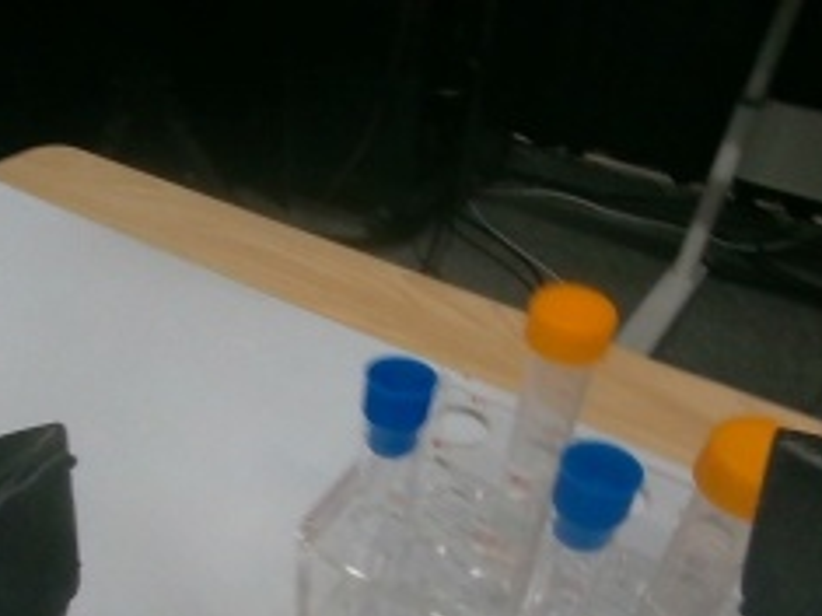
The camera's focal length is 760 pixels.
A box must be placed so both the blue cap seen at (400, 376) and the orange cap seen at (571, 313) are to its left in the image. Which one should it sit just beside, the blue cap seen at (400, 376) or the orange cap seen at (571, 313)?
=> The orange cap.
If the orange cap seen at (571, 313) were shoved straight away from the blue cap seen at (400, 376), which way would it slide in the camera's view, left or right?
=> Right.
